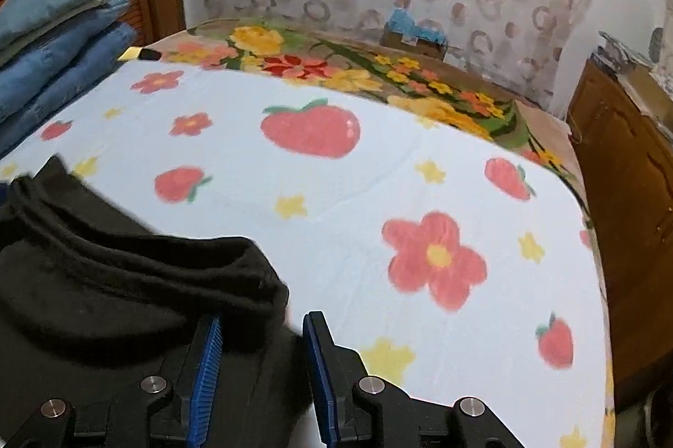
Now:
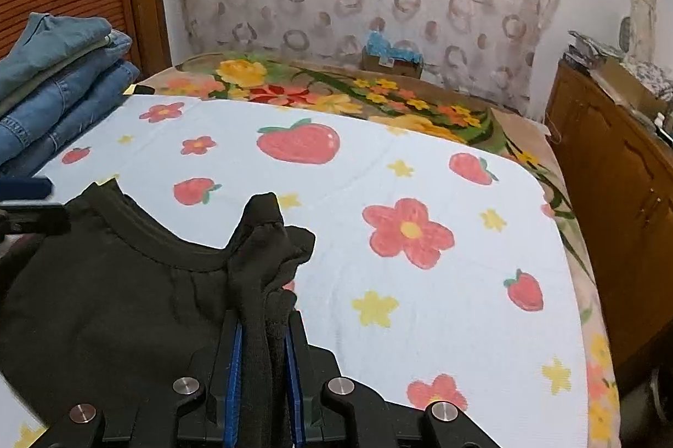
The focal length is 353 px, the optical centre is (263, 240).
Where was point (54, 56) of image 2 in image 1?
[36, 20]
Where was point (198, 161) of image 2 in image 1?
[189, 144]
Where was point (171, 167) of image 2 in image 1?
[156, 151]
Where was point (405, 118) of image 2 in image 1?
[426, 101]
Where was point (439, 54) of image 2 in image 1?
[464, 37]
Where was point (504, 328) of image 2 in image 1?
[530, 391]
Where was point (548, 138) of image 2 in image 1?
[570, 137]
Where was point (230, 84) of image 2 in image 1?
[243, 51]
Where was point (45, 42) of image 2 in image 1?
[29, 4]
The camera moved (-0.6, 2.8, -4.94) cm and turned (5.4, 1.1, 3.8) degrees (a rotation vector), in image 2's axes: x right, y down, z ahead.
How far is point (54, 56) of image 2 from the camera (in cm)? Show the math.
Match in image 1: (36, 20)
Lens distortion: too large to triangulate
Depth by eye ≈ 29.9 cm
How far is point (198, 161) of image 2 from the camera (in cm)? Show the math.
Match in image 1: (189, 144)
Lens distortion: small
Corrected for the turn = (189, 144) rotated by (-5.4, -1.1, -3.8) degrees = (178, 184)
Disparity in y = 184 - 161 = 23 px
Pixels from centre = 184 - 240 = -56 px
Depth = (focal length * move down - pixels from centre * move ahead) / disparity = (353 * 2.8 - (-56) * (-4.94)) / 23 = (988.4 - 276.64) / 23 = 711.76 / 23 = 30.9 cm
